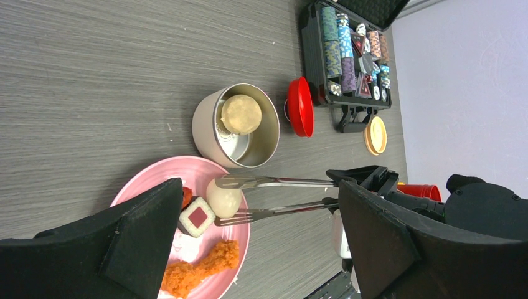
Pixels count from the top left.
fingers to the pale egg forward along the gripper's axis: 9.9 centimetres.
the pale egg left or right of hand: Left.
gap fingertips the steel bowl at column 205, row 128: 21.1 centimetres.
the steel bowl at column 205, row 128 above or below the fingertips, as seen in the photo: Above.
